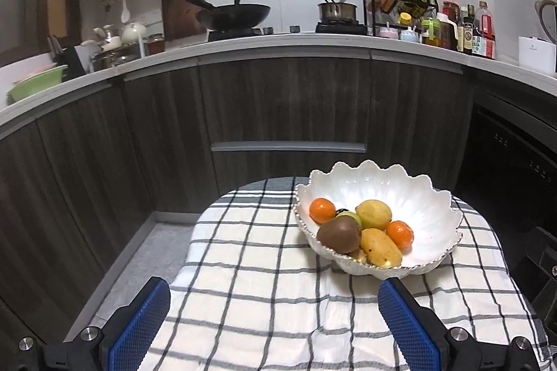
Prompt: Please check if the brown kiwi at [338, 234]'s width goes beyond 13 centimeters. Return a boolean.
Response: False

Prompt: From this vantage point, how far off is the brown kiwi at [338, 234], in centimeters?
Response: Close to 33.5 centimeters.

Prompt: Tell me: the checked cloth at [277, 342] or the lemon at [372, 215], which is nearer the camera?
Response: The checked cloth, by the look of it.

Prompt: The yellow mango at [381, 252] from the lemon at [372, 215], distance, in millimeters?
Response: 71 millimeters or so.

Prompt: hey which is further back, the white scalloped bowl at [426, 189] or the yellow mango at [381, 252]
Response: Looks like the white scalloped bowl.

